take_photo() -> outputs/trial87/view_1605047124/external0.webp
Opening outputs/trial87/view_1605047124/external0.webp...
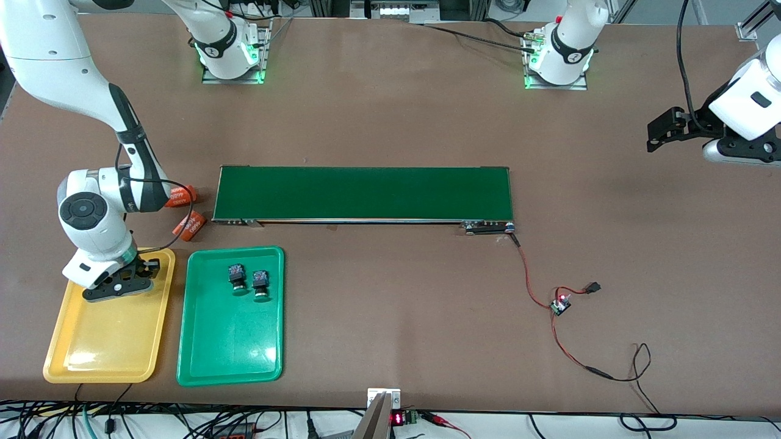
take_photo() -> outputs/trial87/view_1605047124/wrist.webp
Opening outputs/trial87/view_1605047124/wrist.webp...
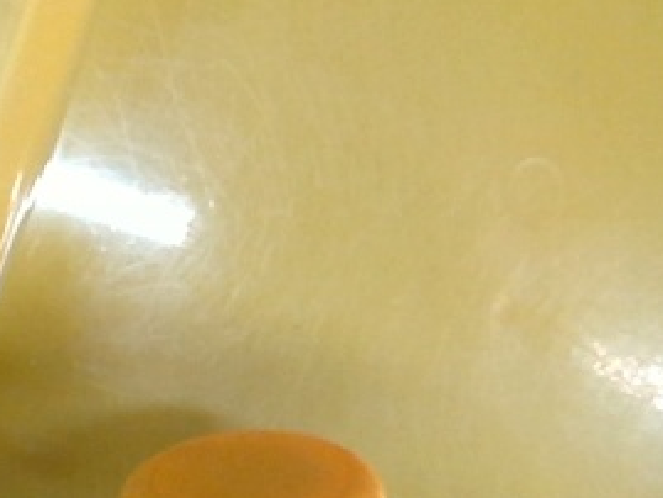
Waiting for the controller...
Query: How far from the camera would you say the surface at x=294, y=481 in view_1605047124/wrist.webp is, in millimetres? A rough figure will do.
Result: approximately 149 millimeters
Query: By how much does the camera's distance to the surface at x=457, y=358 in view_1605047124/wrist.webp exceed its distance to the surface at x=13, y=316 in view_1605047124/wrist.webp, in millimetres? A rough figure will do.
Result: approximately 36 millimeters
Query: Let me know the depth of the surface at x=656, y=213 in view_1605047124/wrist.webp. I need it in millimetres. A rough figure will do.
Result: approximately 241 millimeters
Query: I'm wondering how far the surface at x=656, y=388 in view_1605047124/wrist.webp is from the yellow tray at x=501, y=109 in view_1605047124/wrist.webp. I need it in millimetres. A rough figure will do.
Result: approximately 81 millimeters
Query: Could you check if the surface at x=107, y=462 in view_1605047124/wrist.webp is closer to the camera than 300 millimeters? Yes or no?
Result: yes
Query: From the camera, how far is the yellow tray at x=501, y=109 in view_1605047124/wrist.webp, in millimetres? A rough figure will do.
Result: approximately 225 millimeters
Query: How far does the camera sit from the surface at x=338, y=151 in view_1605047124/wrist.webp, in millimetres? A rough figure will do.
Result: approximately 210 millimeters
